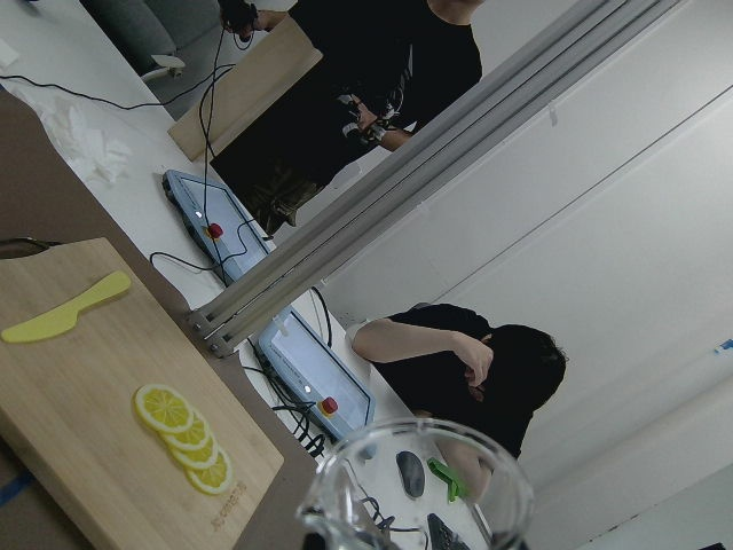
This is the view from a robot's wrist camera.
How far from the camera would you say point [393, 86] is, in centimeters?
Around 119.4 centimeters

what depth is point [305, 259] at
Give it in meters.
Around 0.614 meters

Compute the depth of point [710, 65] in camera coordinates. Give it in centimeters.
Around 221.5 centimeters

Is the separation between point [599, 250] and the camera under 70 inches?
No

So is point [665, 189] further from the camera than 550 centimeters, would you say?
No

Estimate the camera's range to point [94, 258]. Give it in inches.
Around 22.2 inches

